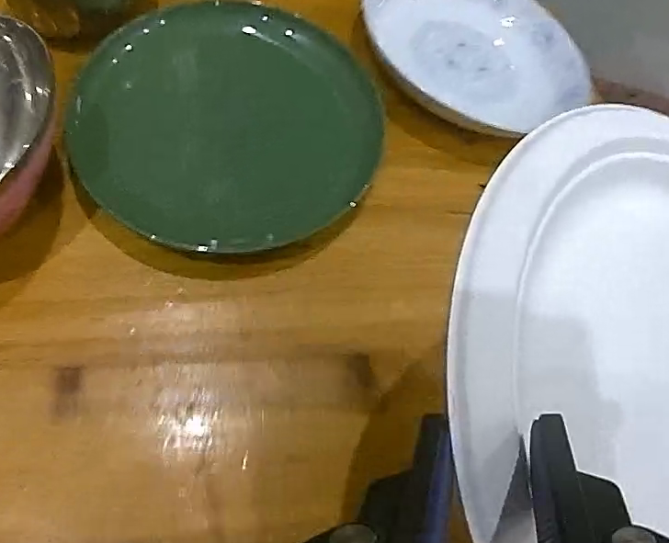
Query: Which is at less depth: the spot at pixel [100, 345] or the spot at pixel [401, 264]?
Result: The spot at pixel [100, 345]
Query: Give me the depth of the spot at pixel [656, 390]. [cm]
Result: 14.4 centimeters
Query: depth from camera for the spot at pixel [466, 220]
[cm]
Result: 29.6 centimeters
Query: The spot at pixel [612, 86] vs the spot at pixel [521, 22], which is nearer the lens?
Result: The spot at pixel [521, 22]
